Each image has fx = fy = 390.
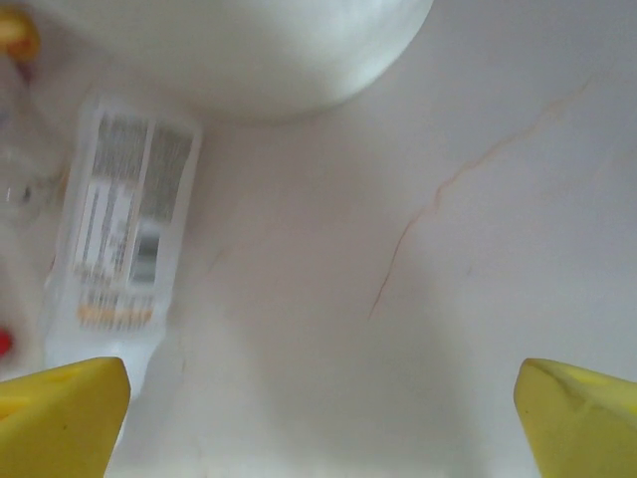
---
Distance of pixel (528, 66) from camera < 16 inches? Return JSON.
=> {"result": true}
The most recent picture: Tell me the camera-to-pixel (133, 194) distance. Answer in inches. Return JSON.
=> {"result_in": 8.1}
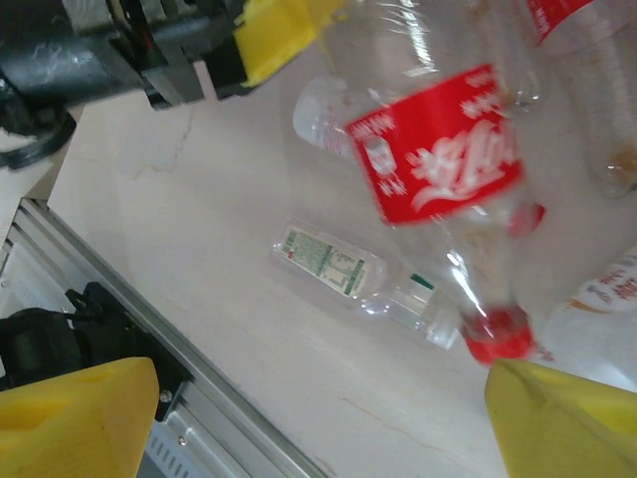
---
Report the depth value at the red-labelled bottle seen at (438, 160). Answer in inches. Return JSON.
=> {"result_in": 5.5}
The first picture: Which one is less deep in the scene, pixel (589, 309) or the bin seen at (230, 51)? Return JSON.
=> {"result": "bin seen at (230, 51)"}
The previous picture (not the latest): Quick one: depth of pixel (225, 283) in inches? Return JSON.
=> {"result_in": 9.8}
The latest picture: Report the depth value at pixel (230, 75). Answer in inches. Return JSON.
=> {"result_in": 6.9}
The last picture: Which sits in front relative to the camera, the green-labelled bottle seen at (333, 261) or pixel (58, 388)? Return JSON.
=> {"result": "pixel (58, 388)"}
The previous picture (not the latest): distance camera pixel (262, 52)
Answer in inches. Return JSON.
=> {"result_in": 7.0}
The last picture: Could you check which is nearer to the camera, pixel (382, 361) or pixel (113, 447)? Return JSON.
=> {"result": "pixel (113, 447)"}
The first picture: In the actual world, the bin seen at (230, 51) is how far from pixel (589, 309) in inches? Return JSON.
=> {"result_in": 8.7}
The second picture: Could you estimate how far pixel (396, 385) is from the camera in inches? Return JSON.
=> {"result_in": 13.0}
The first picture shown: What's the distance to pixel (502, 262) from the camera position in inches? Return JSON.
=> {"result_in": 8.5}
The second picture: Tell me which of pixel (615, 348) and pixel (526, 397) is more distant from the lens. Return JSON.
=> {"result": "pixel (615, 348)"}
